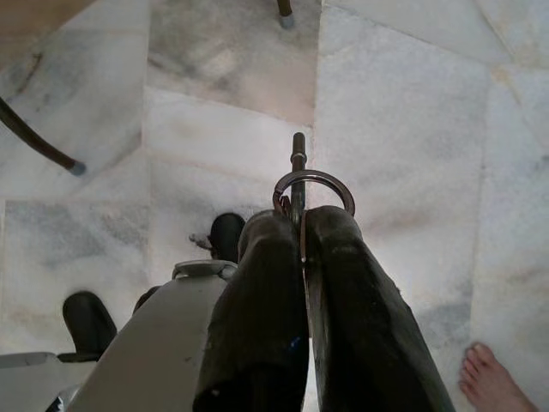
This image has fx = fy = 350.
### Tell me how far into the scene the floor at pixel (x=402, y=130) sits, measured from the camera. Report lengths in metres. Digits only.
0.656

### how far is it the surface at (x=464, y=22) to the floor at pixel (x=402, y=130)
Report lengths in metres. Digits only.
0.241

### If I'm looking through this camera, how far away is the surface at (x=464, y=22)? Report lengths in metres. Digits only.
0.661

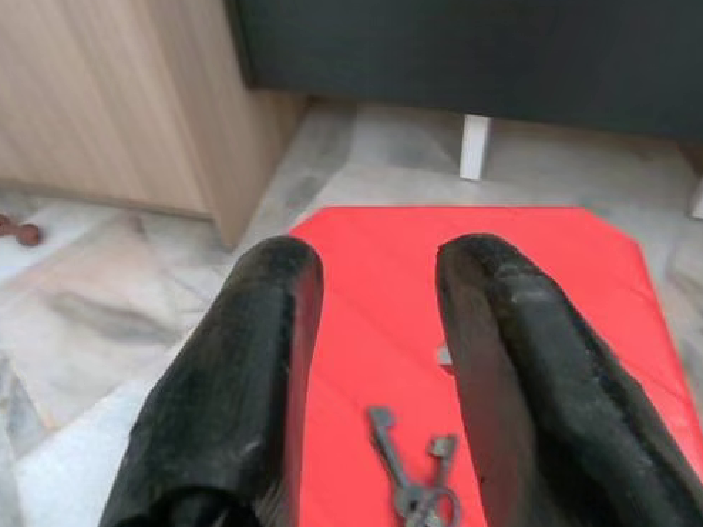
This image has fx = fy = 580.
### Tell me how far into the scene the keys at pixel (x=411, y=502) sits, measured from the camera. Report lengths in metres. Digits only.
0.295

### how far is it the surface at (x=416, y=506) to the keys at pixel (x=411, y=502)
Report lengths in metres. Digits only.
0.004

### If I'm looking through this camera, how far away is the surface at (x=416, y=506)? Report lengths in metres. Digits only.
0.292

